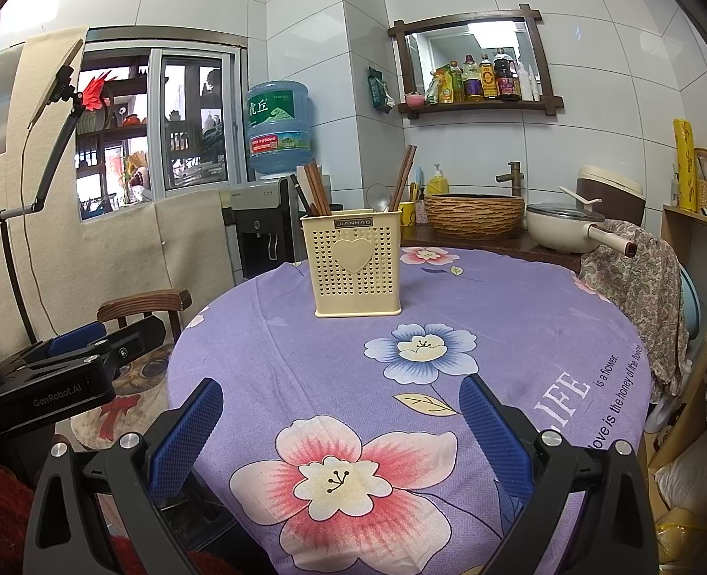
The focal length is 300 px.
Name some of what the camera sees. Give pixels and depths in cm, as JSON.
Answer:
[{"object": "basket", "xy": [475, 215], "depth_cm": 86.9}, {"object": "pan", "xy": [566, 227], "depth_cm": 66.4}]

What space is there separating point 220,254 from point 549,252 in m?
1.233

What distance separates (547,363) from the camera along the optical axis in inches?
10.57

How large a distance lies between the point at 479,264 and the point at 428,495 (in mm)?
584

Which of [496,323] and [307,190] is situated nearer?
[496,323]

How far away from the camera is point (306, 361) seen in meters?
0.341

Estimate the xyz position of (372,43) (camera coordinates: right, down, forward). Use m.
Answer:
(0.100, -1.123, 1.016)

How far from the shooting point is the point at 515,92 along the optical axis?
0.853 meters

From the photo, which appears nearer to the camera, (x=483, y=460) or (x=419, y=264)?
(x=483, y=460)

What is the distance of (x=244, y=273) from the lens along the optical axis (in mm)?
1249

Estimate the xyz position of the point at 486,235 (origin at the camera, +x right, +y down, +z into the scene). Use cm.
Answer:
(43.9, -17.1, 89.7)

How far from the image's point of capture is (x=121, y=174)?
2.794ft

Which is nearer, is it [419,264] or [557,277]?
[557,277]

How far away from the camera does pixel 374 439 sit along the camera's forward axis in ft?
0.718

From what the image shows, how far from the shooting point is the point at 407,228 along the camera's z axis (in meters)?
1.222

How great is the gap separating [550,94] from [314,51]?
3.360 feet

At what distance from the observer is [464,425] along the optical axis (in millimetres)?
217

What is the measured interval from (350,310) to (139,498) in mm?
413
